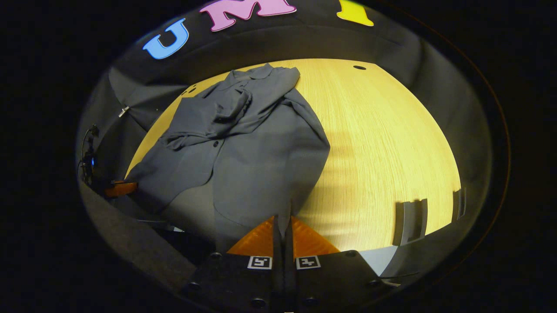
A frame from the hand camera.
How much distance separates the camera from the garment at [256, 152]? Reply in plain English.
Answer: 0.205 meters from the camera.
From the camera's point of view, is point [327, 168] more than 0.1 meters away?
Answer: Yes
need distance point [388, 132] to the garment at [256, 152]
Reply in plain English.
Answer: My estimate is 0.248 meters.
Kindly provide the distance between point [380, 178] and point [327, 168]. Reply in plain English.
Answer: Just about 0.087 meters.
